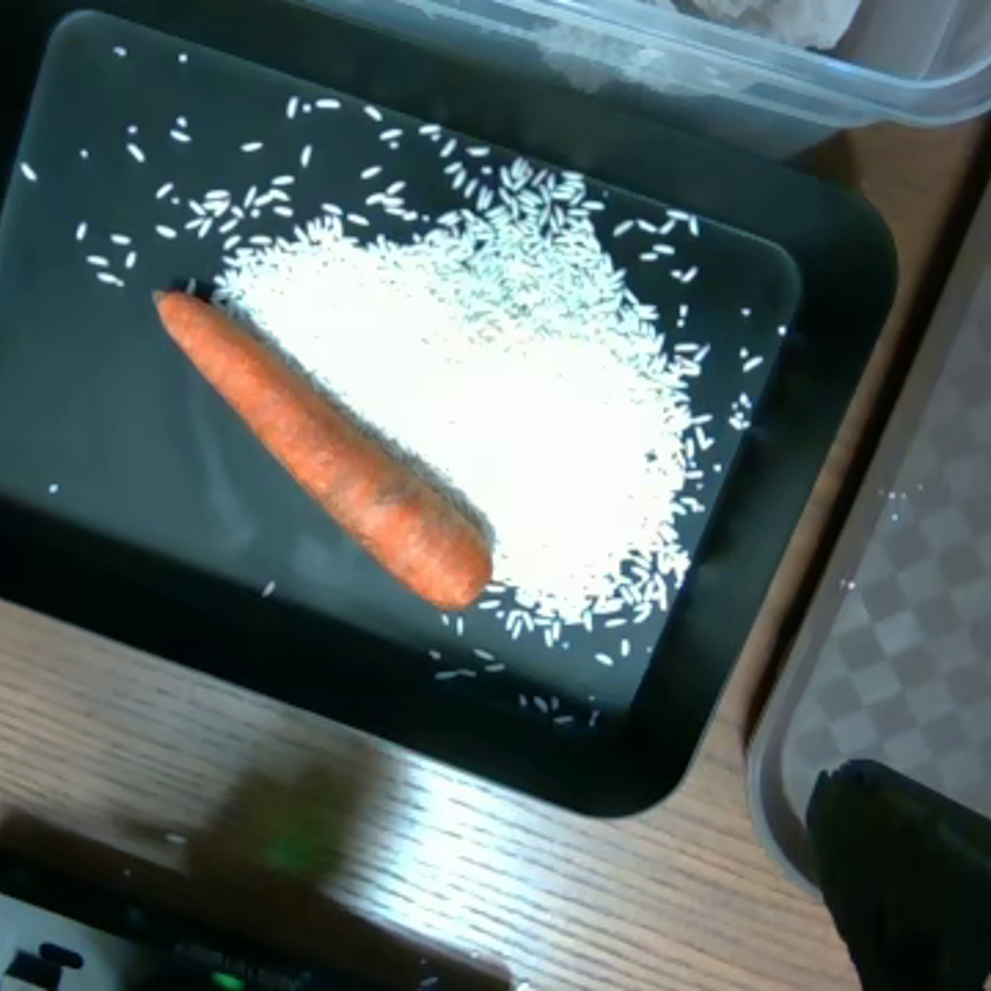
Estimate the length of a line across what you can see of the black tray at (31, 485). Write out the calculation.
Physical size ≈ 19.6 cm
Opposite edges: (221, 674), (450, 58)
Apparent size = sqrt((450 - 221)^2 + (674 - 58)^2) = 657 px
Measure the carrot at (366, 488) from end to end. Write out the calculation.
Physical size ≈ 13.5 cm
Opposite edges: (158, 299), (480, 591)
Apparent size = sqrt((480 - 158)^2 + (591 - 299)^2) = 435 px
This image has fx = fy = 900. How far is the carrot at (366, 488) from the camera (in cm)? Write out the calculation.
Depth = focal length * physical size / apparent size = 900 * 13.5 / 435 = 27.9 cm
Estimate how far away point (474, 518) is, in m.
0.288
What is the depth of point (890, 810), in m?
0.082
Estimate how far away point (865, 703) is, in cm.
28.2
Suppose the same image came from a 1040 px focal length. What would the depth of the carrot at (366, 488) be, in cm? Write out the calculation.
Depth = focal length * physical size / apparent size = 1040 * 13.5 / 435 = 32.3 cm
